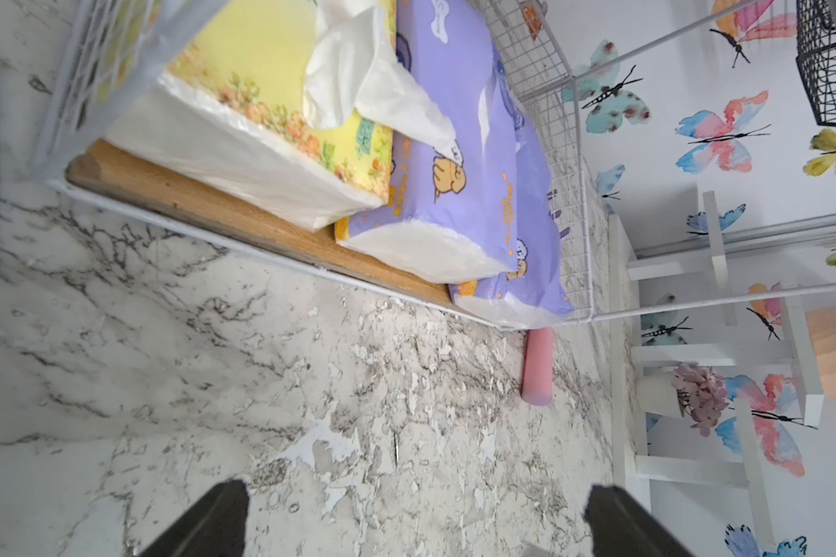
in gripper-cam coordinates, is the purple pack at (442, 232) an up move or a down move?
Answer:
In the wrist camera image, pointing straight at the purple pack at (442, 232) requires the gripper to move up.
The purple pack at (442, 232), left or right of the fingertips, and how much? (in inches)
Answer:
Centering the tool tip on the purple pack at (442, 232) calls for a sideways translation of 0.4 inches right.
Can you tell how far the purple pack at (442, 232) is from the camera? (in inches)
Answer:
From the lens, the purple pack at (442, 232) is about 7.3 inches away.
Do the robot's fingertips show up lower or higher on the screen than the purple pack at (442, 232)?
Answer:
In the image, the robot's fingertips appear lower than the purple pack at (442, 232).
